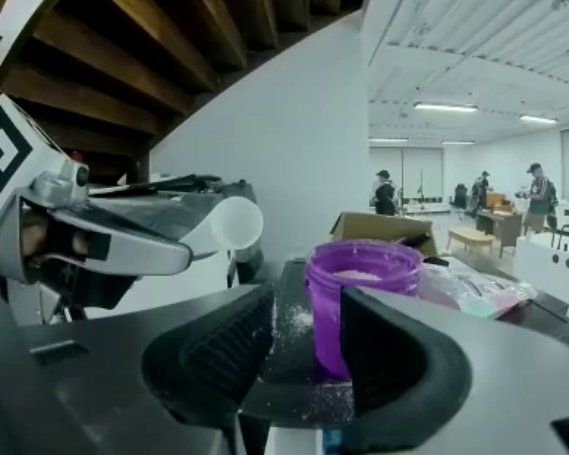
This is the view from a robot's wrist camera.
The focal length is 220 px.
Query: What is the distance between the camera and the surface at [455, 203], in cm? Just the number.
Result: 394.1
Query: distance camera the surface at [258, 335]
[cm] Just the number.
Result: 10.1
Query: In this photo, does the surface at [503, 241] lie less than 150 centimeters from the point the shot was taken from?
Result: no
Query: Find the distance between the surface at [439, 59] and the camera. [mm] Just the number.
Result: 1760
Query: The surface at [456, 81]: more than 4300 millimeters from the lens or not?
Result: no
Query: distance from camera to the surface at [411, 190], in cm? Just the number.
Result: 412.5
